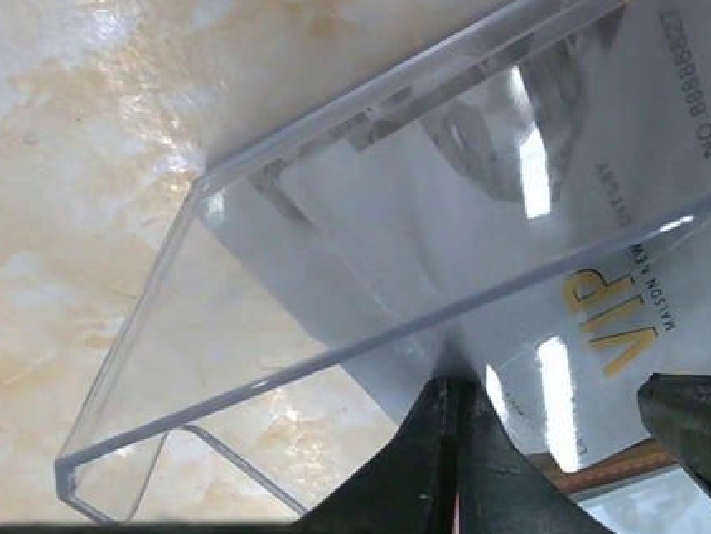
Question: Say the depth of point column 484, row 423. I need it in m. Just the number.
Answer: 0.112

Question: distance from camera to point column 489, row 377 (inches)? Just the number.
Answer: 5.4

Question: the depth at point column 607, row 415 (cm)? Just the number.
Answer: 14.4

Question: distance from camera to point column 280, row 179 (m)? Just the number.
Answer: 0.128

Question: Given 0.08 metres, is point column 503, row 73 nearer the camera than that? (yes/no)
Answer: no

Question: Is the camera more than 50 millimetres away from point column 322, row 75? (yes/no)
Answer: yes

